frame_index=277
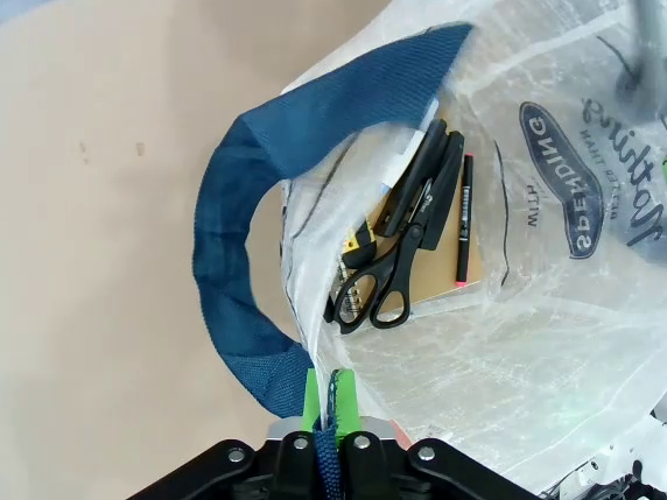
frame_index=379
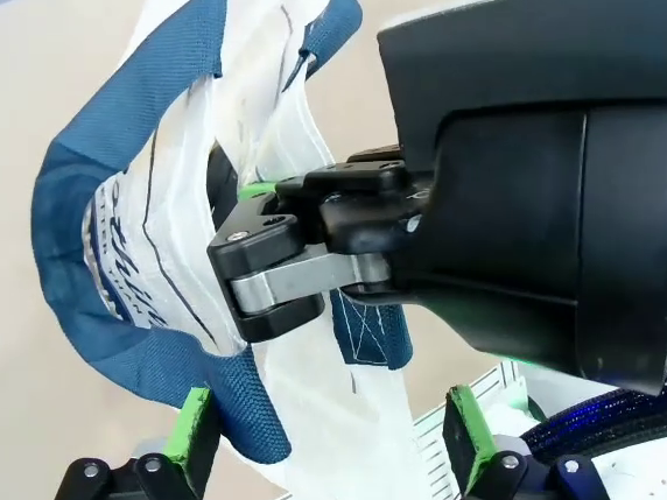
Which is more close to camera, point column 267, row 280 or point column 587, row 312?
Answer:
Point column 587, row 312
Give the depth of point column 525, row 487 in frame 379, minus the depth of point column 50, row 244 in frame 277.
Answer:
-25.9 cm
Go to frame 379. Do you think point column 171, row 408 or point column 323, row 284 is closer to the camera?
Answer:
Point column 323, row 284
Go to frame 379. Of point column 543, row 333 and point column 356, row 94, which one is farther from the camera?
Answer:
Point column 356, row 94
